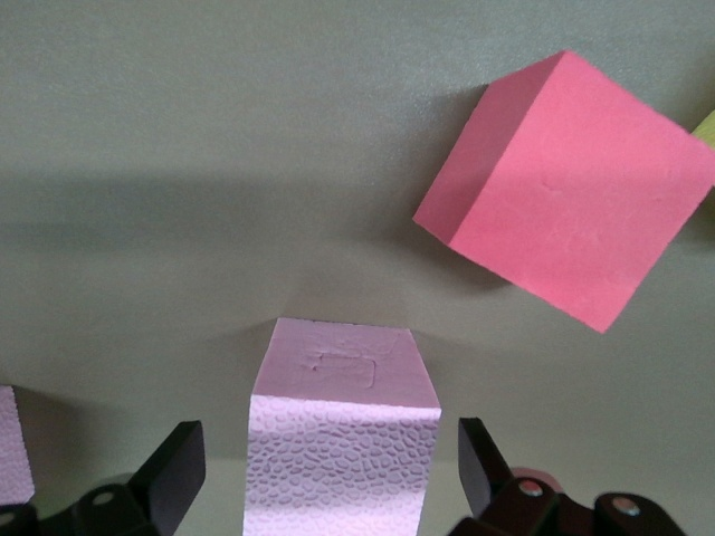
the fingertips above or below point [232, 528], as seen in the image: above
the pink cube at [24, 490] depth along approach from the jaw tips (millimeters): 34
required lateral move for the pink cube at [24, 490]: left
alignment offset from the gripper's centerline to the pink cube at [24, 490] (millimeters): left by 147; down by 48
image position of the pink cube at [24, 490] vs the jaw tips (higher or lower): lower
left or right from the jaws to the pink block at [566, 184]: right
